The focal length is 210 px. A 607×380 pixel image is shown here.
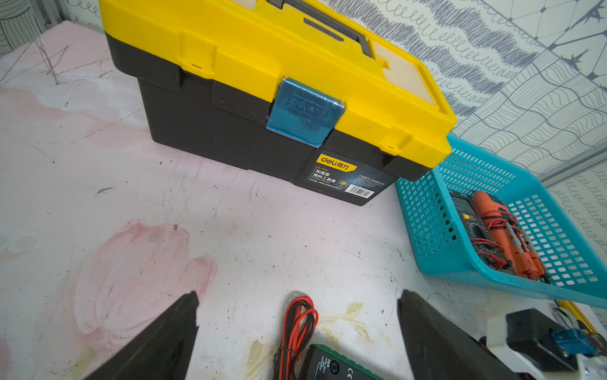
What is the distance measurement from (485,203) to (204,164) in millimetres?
550

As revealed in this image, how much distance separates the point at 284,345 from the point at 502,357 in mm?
203

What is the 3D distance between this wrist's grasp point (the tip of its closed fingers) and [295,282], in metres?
0.171

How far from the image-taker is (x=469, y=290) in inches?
13.90

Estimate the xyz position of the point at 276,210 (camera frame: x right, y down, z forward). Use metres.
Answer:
(-0.032, 0.033, 0.299)

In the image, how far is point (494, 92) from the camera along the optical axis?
1.464 feet

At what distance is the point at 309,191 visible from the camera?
0.339 m

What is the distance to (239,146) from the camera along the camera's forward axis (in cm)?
27.3

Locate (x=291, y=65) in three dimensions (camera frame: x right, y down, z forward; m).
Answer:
(-0.007, -0.099, 0.188)

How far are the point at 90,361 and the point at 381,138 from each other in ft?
1.023

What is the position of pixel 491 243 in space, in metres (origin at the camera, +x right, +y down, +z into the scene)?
(0.341, 0.097, 0.377)

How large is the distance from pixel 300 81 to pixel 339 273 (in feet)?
0.735

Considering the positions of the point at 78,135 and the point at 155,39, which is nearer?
the point at 155,39

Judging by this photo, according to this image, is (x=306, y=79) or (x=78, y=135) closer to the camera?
(x=306, y=79)

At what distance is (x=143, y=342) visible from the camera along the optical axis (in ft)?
0.216

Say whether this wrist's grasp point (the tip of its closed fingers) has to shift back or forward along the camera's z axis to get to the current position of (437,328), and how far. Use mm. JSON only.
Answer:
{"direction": "back", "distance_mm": 23}

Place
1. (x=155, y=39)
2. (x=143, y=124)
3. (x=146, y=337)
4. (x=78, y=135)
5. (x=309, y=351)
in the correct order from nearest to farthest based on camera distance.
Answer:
(x=146, y=337) → (x=155, y=39) → (x=309, y=351) → (x=78, y=135) → (x=143, y=124)

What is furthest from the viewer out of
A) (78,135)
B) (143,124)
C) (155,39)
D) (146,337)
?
(143,124)

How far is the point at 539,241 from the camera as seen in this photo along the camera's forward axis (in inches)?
16.58

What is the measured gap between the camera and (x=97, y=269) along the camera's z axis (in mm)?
195

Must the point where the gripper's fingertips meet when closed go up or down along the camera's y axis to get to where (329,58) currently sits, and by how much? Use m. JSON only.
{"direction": "up", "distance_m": 0.156}

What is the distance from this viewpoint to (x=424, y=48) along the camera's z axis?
0.388 meters

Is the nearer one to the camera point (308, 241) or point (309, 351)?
point (309, 351)

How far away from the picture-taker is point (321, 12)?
0.262 metres

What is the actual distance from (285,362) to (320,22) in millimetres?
328

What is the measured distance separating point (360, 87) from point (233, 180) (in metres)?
0.197

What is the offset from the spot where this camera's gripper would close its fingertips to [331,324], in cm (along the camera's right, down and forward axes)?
(3.7, 10.0, 15.1)
